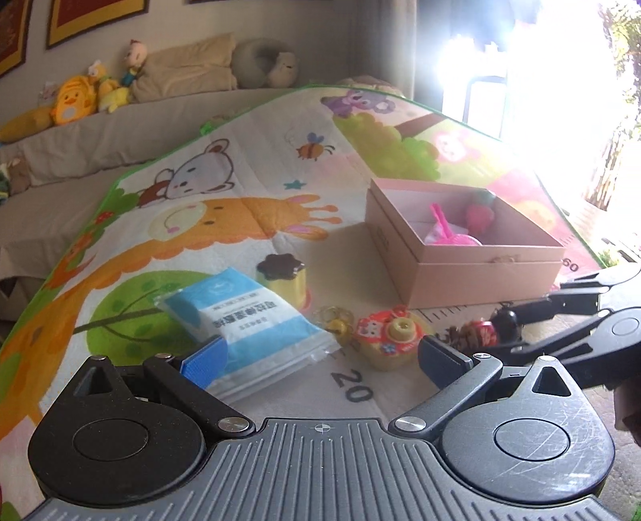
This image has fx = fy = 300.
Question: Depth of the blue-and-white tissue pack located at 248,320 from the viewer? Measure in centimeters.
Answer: 19.1 cm

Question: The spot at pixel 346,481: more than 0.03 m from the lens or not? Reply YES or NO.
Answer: YES

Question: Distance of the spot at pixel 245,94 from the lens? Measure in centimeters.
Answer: 107.0 cm

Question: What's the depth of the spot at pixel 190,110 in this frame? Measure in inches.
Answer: 40.5 in

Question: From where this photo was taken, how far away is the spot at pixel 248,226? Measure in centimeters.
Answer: 40.4 cm

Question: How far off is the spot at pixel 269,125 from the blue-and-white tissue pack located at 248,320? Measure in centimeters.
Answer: 60.3 cm

